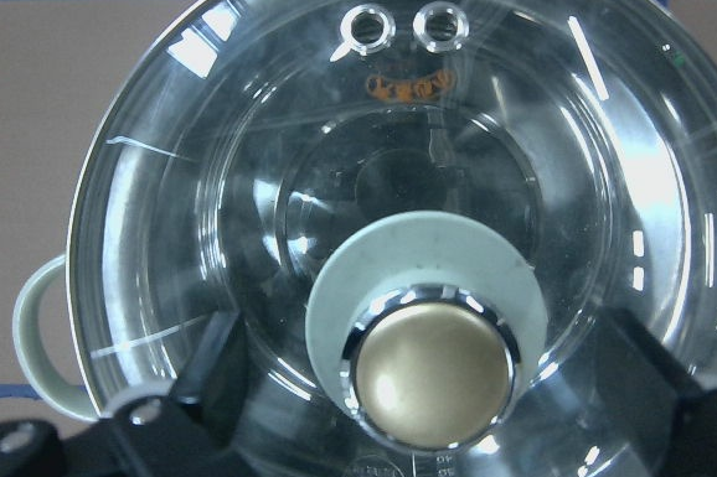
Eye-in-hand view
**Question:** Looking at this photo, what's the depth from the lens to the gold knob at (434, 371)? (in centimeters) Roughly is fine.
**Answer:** Somewhere near 14 cm.

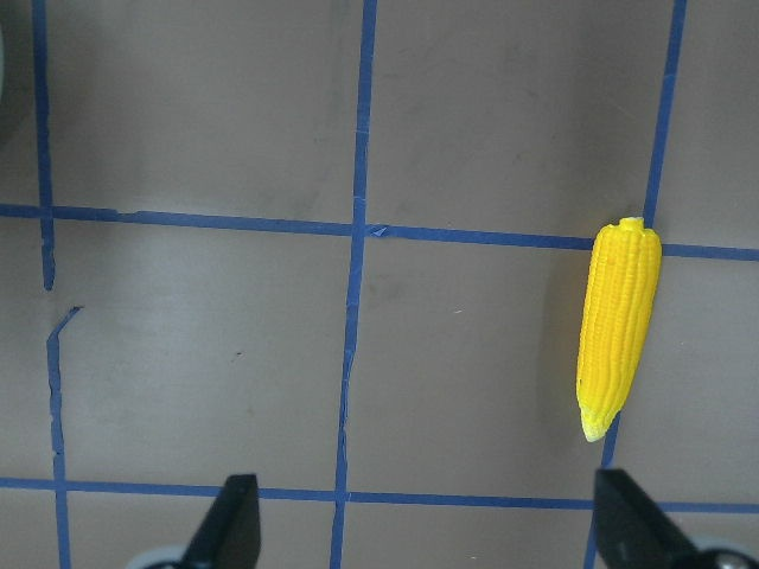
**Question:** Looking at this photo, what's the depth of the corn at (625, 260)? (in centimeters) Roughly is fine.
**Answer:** Somewhere near 41 cm.

